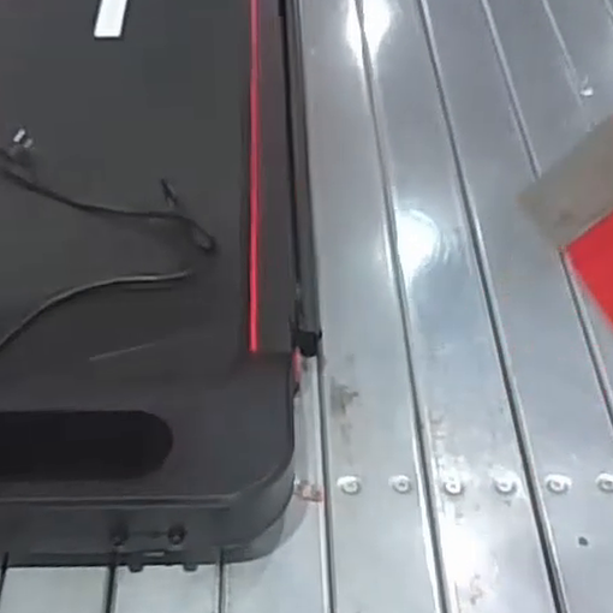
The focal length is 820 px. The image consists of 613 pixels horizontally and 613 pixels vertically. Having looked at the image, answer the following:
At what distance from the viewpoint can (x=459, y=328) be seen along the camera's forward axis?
967 mm

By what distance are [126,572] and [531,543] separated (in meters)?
0.381

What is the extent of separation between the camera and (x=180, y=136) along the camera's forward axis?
1.159 metres

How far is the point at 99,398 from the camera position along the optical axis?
2.340 ft

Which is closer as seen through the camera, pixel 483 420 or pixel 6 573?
pixel 6 573

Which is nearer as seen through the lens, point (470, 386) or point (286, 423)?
point (286, 423)

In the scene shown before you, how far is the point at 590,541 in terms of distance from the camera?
2.535 feet

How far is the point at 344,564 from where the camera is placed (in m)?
0.745

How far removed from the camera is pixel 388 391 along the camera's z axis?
891 mm

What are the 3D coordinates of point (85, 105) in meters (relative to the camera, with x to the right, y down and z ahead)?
(-0.300, -0.269, 1.153)

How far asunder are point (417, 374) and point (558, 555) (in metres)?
0.246

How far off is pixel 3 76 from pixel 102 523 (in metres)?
0.693

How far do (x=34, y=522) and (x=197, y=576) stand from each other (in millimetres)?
158

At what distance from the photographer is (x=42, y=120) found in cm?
110.0

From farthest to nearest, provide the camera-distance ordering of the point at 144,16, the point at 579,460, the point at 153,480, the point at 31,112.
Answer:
the point at 144,16 > the point at 31,112 > the point at 579,460 > the point at 153,480

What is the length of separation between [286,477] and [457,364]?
28.5 centimetres

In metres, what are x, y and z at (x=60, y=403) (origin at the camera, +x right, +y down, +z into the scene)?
(-0.215, 0.084, 0.705)

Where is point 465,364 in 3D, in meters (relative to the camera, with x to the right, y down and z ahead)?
(0.176, 0.066, 0.922)

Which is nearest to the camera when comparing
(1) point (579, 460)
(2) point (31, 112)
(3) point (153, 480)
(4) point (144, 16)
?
(3) point (153, 480)

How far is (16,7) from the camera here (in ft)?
4.308

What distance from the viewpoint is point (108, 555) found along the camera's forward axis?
2.382 ft

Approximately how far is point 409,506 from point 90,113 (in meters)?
0.696

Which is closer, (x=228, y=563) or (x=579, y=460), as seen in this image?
(x=228, y=563)
